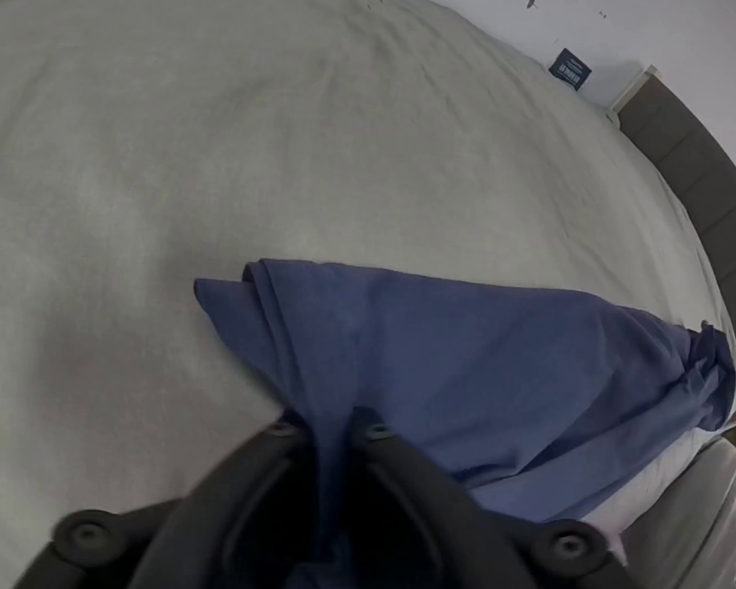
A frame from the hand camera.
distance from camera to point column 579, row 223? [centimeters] 28.8 centimeters.
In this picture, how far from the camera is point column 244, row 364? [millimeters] 113 millimeters.
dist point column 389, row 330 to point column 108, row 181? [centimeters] 14.6 centimeters.
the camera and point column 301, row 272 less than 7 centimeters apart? No.
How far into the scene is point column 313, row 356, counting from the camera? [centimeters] 11.2 centimeters.
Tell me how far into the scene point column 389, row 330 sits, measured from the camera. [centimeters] 13.2 centimeters.
